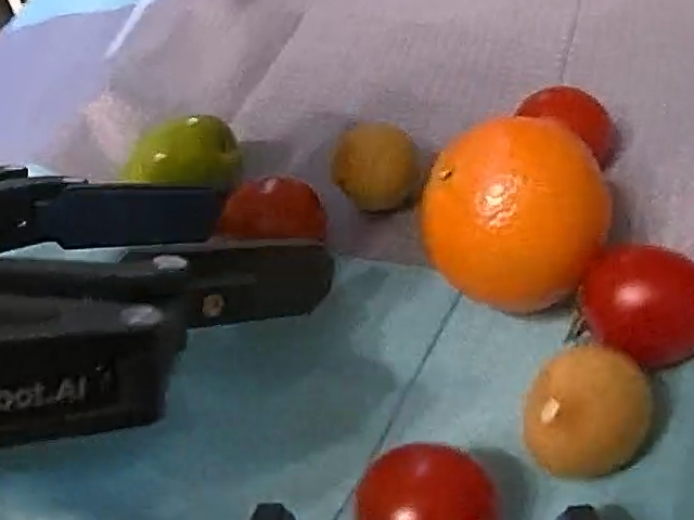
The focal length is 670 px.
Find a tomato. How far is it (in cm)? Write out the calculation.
Position in the image: (426, 499)
Edge pixels: (356, 510), (499, 510)
Apparent span = 499 - 356 = 143 px
Physical span ≈ 2.7 cm
Depth = focal length * physical span / apparent span = 670 * 2.7 / 143 = 12.7 cm
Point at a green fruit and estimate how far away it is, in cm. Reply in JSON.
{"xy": [185, 147], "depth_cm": 19.9}
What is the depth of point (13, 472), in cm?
14.8
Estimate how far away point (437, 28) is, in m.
0.232
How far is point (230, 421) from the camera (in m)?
0.163
